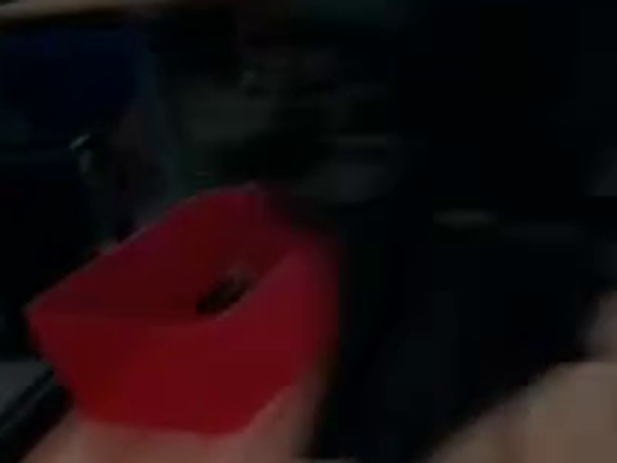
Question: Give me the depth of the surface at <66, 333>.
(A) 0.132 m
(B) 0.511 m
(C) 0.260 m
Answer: B

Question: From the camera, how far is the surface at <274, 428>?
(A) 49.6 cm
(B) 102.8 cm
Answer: A

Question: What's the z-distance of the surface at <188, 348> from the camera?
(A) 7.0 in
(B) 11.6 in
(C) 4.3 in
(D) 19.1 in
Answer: D

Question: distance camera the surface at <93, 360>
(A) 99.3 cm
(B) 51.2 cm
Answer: B

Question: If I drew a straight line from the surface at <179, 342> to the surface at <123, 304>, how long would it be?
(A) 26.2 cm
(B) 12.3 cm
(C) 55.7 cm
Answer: B

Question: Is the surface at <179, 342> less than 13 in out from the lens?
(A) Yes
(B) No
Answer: B

